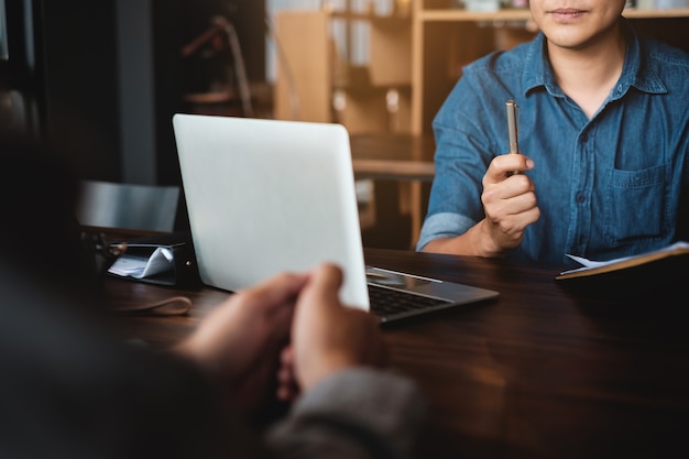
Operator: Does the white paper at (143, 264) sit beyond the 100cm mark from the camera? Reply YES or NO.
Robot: YES
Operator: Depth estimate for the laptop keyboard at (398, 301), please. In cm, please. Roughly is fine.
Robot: It's 184cm away.
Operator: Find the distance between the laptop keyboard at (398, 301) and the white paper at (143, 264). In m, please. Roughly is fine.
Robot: Around 0.42m.
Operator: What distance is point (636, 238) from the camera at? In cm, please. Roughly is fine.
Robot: It's roughly 254cm from the lens.
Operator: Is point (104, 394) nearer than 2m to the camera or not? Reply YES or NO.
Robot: YES
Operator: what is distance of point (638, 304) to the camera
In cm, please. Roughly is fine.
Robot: It's 185cm away.
